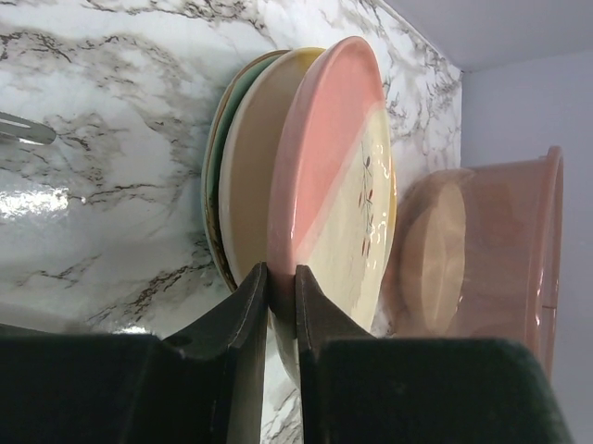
The photo places the mint green plate @ 217,157 at a depth of 190mm.
The camera is separated from the spot at pixel 480,218 by 401mm.
The range from the camera to the pink-and-cream plate @ 339,176 is 230mm.
The range from the camera to the spot at pixel 257,92 is 185mm.
